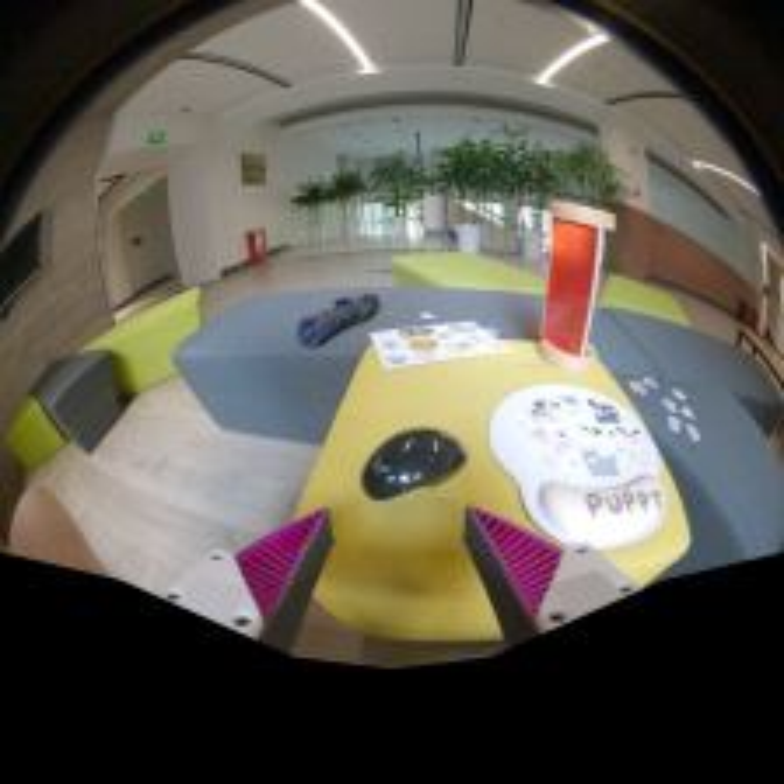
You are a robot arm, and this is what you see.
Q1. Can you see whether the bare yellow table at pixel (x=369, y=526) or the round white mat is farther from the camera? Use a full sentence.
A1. Of the two, the bare yellow table and the round white mat, the farther is the round white mat.

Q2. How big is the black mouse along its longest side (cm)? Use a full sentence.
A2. In real life, the black mouse is about 9 centimetres long.

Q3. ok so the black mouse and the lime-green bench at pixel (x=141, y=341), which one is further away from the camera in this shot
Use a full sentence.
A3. Between the black mouse and the lime-green bench, the object deeper in the scene is the lime-green bench.

